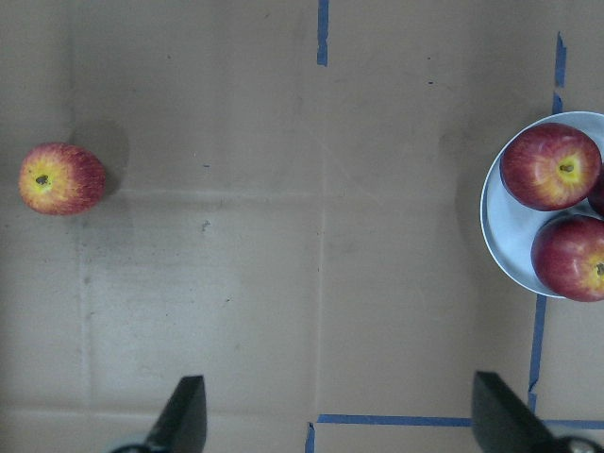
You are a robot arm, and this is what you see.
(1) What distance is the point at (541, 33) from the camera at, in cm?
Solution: 42.9 cm
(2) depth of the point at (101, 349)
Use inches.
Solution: 18.3 in
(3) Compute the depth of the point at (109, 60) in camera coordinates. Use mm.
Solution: 434 mm
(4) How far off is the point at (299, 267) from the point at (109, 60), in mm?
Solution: 282 mm
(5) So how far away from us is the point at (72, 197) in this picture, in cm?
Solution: 39.4 cm
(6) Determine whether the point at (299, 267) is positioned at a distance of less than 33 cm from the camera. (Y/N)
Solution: N
